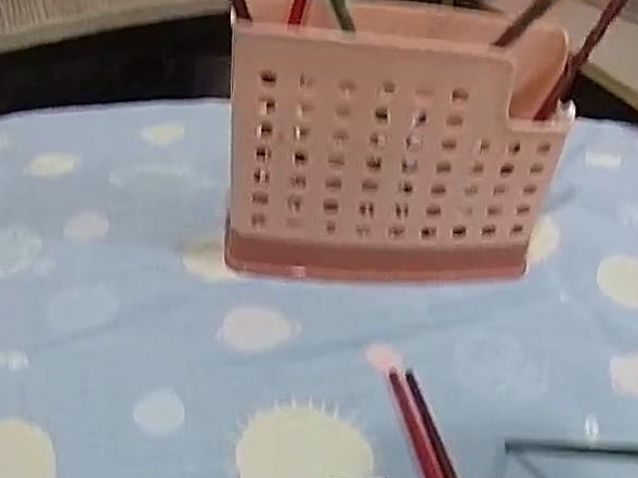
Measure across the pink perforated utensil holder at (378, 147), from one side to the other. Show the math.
Physical size ≈ 15.8 cm
Edge pixels: (390, 280), (407, 4)
Apparent size = √((407 - 390)² + (280 - 4)²) = 277 px
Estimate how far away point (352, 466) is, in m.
0.29
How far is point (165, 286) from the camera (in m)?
0.36
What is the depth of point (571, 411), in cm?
33.0
